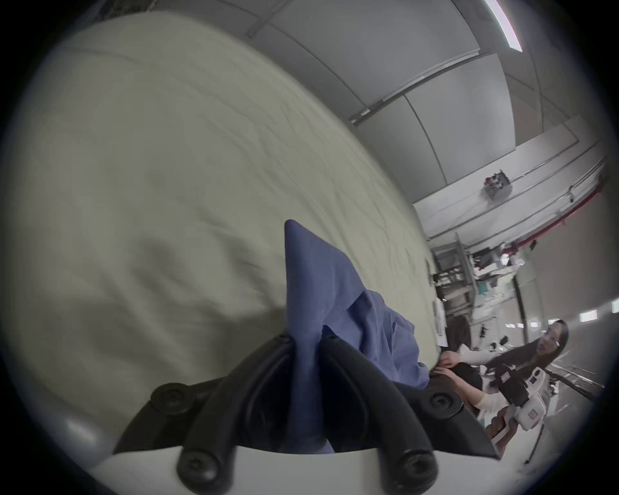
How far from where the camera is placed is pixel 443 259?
7.195 ft

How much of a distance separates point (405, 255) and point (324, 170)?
1.273 ft

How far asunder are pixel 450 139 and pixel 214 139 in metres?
1.892

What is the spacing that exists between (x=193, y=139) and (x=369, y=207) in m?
0.387

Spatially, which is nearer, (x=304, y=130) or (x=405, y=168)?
(x=304, y=130)

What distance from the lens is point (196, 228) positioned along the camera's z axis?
0.424ft

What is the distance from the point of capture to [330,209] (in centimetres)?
28.4

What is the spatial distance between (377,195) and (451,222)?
7.396ft

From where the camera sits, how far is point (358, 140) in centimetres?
68.9

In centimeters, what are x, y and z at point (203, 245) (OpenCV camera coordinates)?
(-8.4, -0.2, 13.1)

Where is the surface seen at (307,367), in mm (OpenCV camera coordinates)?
(-1, 60, 79)

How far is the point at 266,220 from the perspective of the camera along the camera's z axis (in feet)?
0.607

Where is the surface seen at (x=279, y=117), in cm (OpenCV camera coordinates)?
(-5.5, -24.2, 27.8)

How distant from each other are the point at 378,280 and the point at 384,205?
12.06 inches

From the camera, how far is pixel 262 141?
0.221 metres

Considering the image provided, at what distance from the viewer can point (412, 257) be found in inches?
23.60

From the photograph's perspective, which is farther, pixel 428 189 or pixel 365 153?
pixel 428 189

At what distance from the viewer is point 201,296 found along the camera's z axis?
0.118 m

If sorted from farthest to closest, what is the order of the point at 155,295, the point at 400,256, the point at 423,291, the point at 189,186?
the point at 423,291 → the point at 400,256 → the point at 189,186 → the point at 155,295

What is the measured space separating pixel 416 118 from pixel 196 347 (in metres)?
1.728

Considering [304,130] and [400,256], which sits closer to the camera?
[304,130]

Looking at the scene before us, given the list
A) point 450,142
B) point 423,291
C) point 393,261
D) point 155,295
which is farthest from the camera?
point 450,142

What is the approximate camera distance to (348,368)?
6.4 centimetres
